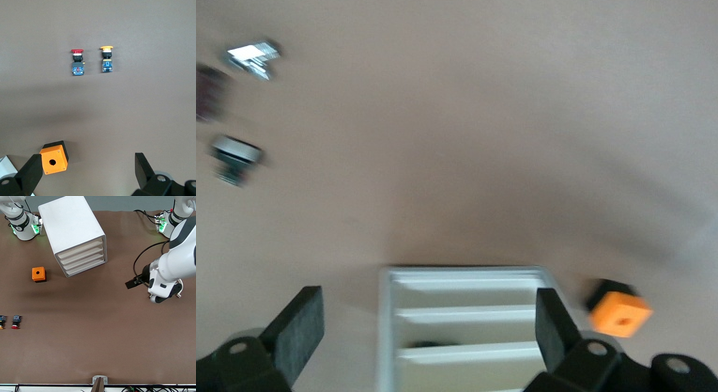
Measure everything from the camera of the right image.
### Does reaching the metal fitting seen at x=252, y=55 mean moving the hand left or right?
Going by the photo, left.

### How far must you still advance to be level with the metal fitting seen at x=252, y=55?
265 mm or so.

